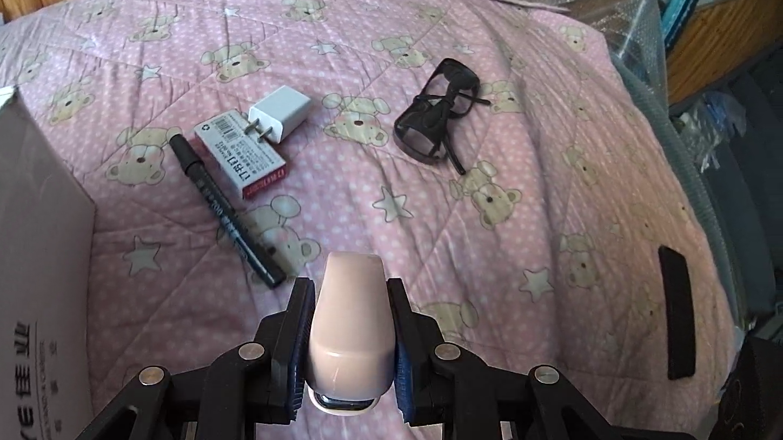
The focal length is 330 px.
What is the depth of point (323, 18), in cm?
34.3
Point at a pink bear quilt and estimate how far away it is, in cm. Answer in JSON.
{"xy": [495, 202], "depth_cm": 25.5}
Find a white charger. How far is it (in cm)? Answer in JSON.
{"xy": [280, 114], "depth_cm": 22.9}
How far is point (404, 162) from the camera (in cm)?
25.7
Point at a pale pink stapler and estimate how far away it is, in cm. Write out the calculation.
Pixel: (351, 330)
Edges: (311, 324), (395, 332)
Size in the image = √((395 − 311)² + (332 − 324)²) = 84 px
True size ≈ 2.2 cm
Depth = focal length × true size ÷ size in the image = 330 × 2.2 ÷ 84 = 8.6 cm
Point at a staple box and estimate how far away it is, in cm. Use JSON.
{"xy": [243, 157], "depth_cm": 21.6}
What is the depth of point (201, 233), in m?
0.200
